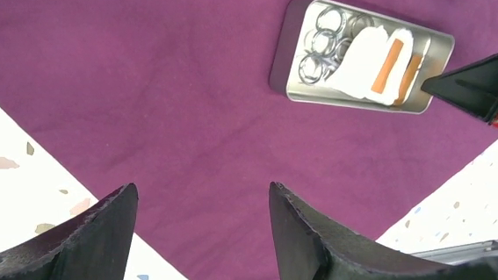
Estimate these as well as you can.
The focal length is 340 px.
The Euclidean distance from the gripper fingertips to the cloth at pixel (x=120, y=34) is 15.6 cm.
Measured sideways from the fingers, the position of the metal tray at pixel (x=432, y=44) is 24.2 cm right.
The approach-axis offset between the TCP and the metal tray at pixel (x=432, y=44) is 23.9 cm.
